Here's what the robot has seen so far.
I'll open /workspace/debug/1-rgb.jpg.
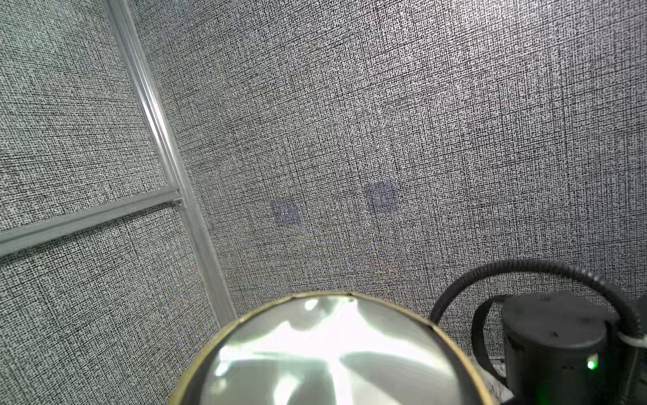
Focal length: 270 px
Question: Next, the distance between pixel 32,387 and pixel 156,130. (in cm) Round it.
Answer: Straight line: 50 centimeters.

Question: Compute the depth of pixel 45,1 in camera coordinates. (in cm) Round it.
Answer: I'd estimate 52 centimeters.

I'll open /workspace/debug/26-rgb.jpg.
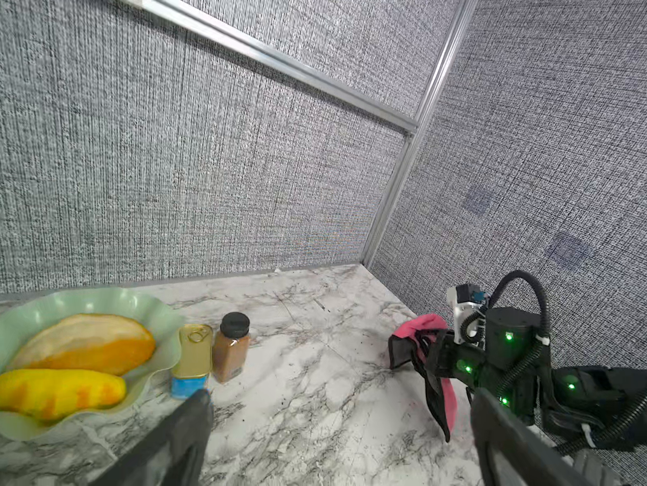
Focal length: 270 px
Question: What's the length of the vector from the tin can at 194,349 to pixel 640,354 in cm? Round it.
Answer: I'd say 83 centimeters.

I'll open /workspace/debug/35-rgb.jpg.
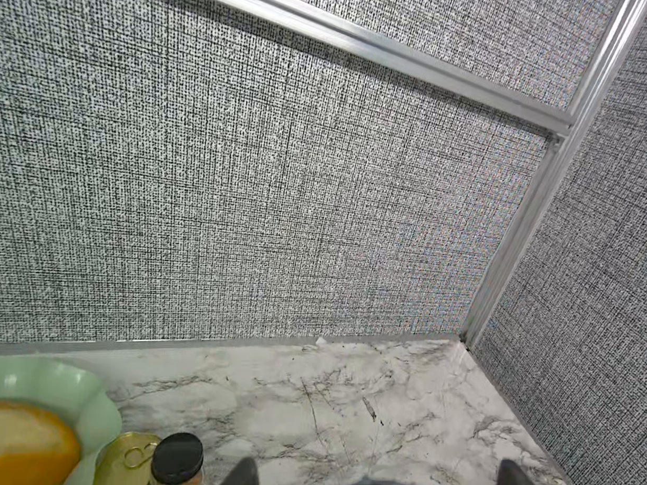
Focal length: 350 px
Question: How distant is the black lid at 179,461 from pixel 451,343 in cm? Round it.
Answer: About 60 centimeters.

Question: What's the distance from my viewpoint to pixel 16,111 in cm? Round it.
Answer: Around 46 centimeters.

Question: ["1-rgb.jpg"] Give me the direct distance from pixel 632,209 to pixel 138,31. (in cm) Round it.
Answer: Somewhere around 107 centimeters.

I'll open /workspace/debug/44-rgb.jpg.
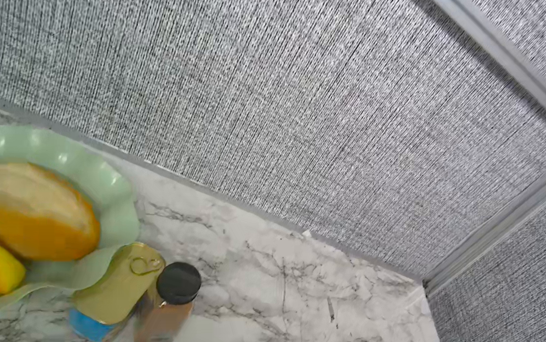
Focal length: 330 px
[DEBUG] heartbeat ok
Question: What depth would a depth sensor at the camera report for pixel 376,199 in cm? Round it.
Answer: Around 68 centimeters.

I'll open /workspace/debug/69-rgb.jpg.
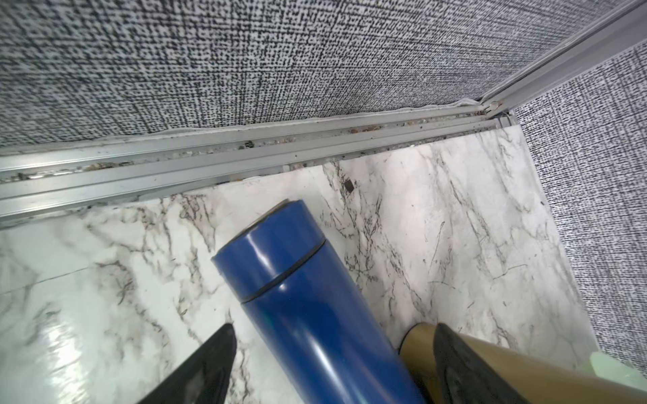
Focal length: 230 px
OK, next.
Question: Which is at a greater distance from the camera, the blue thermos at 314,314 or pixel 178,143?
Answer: That would be pixel 178,143.

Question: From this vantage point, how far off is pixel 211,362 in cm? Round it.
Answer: I'd say 8 centimeters.

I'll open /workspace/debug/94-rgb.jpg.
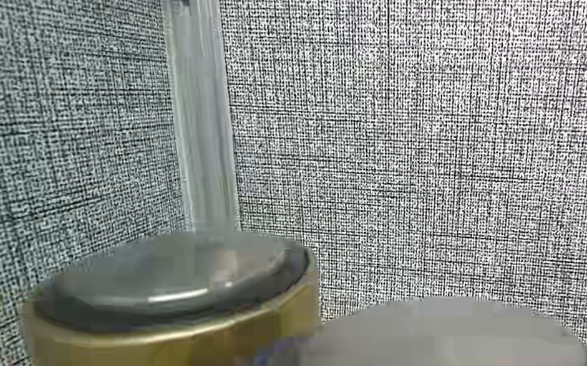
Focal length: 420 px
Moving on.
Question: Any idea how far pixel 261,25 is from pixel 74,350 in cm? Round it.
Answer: Approximately 45 centimeters.

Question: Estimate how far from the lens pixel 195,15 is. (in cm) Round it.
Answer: Somewhere near 50 centimeters.

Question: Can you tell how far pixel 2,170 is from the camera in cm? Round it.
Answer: About 38 centimeters from the camera.

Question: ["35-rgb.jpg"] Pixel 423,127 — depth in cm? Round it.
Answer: Close to 57 centimeters.

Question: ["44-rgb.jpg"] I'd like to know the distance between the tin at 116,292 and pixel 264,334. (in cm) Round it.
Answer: roughly 20 centimeters

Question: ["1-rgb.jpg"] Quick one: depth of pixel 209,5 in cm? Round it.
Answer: Looks like 58 centimeters.

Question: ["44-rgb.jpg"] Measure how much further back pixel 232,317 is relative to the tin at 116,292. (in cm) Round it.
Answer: 8 centimeters more distance.

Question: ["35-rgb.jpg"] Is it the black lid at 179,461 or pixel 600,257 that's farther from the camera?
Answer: That's pixel 600,257.

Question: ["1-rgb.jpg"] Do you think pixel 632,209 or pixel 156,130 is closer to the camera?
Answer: Pixel 632,209 is closer to the camera.

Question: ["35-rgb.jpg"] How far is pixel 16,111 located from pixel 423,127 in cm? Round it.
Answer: Close to 52 centimeters.

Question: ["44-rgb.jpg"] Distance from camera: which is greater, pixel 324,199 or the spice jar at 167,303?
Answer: Pixel 324,199 lies farther out.

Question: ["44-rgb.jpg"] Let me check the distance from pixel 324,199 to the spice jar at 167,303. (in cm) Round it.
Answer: roughly 40 centimeters

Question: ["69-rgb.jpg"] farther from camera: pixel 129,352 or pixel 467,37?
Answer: Pixel 467,37, by depth.

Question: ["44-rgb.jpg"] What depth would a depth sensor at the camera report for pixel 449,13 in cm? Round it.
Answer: Estimated at 44 centimeters.

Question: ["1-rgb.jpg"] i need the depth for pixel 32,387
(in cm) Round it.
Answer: It's about 42 centimeters away.

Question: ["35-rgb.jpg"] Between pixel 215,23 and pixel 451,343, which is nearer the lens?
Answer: pixel 215,23

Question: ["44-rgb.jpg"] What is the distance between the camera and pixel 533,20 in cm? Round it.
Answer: Approximately 46 centimeters.

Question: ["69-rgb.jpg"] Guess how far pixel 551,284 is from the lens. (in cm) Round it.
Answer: Somewhere near 33 centimeters.

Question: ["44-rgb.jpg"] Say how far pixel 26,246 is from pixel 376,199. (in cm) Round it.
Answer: Close to 55 centimeters.

